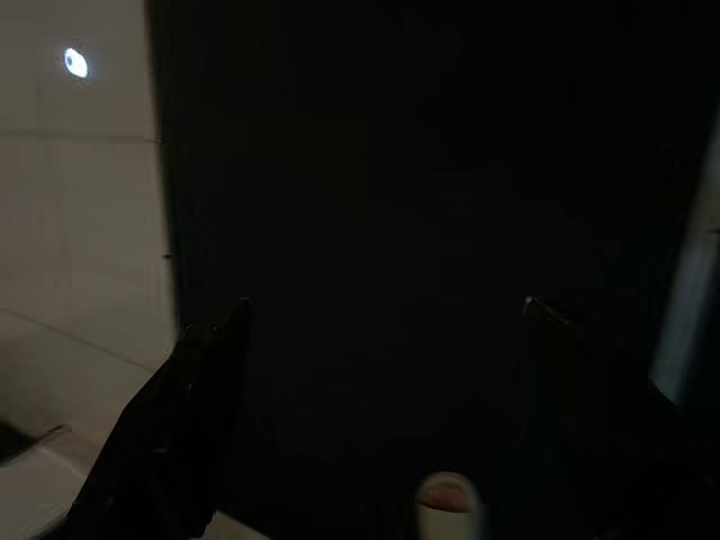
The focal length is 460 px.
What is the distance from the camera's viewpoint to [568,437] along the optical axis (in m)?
0.088

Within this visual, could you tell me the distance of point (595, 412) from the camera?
80 millimetres

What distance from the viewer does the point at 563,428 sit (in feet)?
0.296

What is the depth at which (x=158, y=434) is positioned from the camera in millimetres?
68

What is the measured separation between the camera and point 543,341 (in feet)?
0.320
